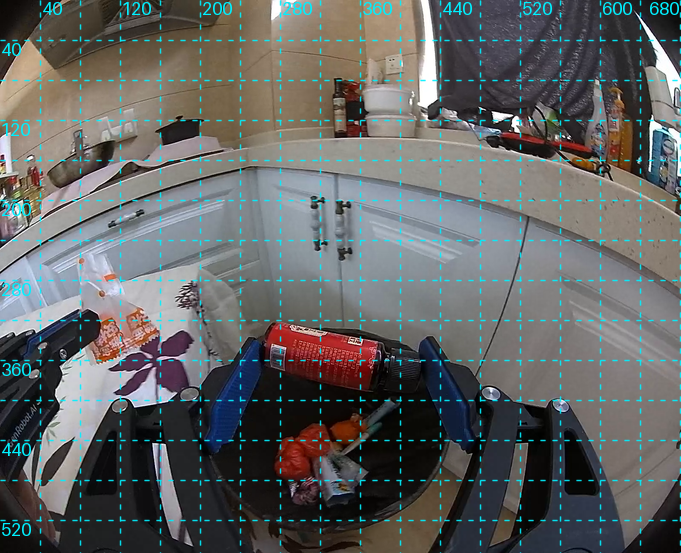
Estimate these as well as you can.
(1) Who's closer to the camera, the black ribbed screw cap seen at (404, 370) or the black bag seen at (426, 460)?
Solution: The black ribbed screw cap
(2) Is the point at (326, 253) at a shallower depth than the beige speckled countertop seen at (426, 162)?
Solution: No
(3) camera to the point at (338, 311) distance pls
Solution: 626 millimetres
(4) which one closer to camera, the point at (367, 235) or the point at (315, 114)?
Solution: The point at (367, 235)
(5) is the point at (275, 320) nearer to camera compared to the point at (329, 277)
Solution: No
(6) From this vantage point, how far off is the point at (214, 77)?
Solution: 888 millimetres
